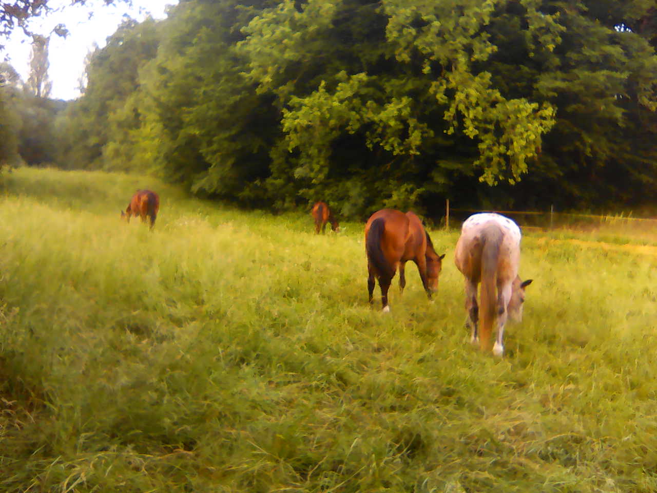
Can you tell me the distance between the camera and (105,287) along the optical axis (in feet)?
18.8

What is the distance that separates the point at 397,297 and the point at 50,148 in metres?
17.4

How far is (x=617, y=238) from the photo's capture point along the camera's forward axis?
508 inches

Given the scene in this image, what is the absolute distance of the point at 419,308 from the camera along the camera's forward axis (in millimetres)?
6801

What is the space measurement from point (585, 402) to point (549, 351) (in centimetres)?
130

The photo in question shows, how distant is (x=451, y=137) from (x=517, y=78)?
2556 millimetres

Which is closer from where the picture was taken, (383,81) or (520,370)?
(520,370)

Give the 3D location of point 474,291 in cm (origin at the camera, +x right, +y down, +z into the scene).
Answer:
(158, 48, 581)

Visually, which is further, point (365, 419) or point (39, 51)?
point (39, 51)

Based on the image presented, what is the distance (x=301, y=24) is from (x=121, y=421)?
51.0 feet

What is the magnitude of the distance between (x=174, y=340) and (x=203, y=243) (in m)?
4.24

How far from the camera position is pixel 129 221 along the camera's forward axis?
11.7 metres

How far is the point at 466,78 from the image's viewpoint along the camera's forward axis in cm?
1427

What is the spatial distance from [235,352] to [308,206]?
48.6 feet

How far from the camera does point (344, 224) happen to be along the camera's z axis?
17.1 m

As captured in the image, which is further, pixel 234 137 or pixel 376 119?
pixel 234 137

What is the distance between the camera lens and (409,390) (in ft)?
14.6

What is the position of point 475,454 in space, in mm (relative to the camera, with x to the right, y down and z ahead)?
(976, 1382, 3574)

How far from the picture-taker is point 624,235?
12.9 m

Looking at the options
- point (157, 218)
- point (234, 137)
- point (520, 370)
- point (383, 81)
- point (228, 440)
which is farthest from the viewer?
point (234, 137)

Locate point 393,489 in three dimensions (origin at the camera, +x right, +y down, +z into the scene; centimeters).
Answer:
(39, 143, 317)

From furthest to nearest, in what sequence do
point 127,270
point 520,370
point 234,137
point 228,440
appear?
point 234,137 → point 127,270 → point 520,370 → point 228,440

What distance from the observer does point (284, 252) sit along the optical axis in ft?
31.3
